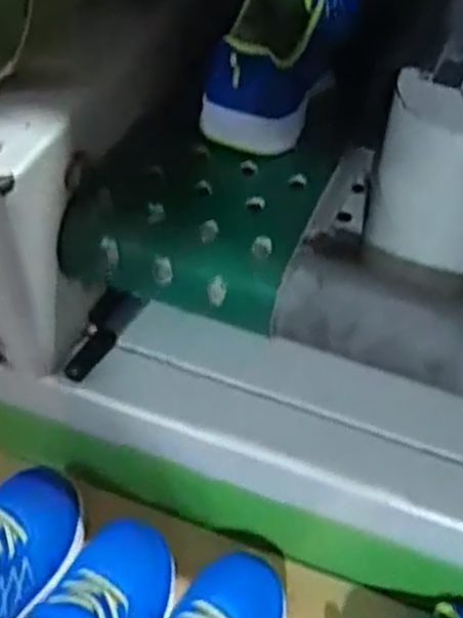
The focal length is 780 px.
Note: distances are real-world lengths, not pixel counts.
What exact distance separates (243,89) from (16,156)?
5.76 inches

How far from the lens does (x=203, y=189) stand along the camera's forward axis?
1.650ft

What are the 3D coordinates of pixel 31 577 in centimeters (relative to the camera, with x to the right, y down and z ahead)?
(-13.8, 18.7, 54.0)

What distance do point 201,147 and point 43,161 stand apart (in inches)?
4.70

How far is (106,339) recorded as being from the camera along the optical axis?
55.1 centimetres

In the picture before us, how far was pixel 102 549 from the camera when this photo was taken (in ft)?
1.80

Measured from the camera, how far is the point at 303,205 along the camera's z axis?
1.655 ft

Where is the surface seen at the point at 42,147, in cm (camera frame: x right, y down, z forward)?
(-10.2, -8.7, 44.0)

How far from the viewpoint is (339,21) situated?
52.7 centimetres

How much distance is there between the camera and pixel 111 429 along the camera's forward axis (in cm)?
55.1

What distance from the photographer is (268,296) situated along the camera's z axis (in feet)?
1.54

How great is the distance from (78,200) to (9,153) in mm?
57

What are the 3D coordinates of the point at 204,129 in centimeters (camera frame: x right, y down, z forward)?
(-1.7, -11.8, 52.6)

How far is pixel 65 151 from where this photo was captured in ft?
1.51

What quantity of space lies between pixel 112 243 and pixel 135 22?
15.7 centimetres

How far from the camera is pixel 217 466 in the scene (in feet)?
1.75
